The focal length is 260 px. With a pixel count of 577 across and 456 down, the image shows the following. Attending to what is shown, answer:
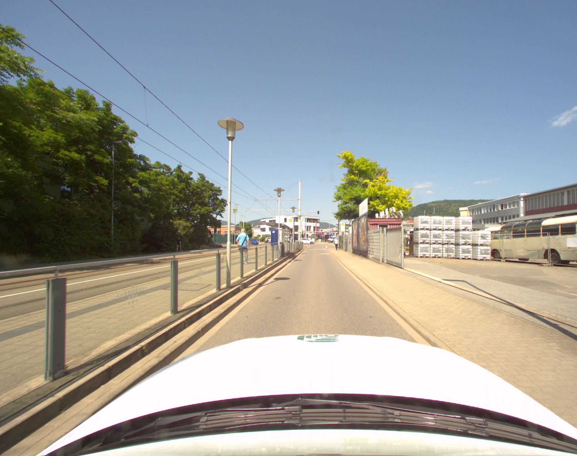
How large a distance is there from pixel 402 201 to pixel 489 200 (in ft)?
183

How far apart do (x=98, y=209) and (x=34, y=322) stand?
1916 cm

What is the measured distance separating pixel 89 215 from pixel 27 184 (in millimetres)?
4223

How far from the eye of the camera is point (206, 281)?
800 centimetres

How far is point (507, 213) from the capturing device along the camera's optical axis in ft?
198

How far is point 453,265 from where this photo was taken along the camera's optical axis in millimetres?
13227

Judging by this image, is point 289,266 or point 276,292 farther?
point 289,266

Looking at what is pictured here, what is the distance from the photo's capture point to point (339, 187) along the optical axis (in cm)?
3621

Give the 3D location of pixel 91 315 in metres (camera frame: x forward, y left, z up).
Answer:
(4.55, 3.22, -1.43)

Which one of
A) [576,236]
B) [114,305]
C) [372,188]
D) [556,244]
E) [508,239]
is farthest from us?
[372,188]

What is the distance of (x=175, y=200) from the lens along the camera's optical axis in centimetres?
3274

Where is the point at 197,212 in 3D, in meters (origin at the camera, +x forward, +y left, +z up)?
(34.27, 11.40, 1.85)

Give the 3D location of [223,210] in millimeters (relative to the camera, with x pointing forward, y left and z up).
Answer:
(42066, 9971, 2749)

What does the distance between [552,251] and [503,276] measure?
8.22 meters

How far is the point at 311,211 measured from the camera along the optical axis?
4466cm

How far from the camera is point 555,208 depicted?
30574mm

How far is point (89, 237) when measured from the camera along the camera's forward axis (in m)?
20.0

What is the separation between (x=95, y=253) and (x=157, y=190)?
26.3ft

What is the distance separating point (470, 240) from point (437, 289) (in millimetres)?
15893

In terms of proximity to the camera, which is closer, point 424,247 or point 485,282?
point 485,282

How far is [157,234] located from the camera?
32073 mm

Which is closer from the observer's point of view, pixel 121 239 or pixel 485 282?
pixel 485 282

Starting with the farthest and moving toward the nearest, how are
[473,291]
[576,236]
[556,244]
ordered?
[556,244] → [576,236] → [473,291]
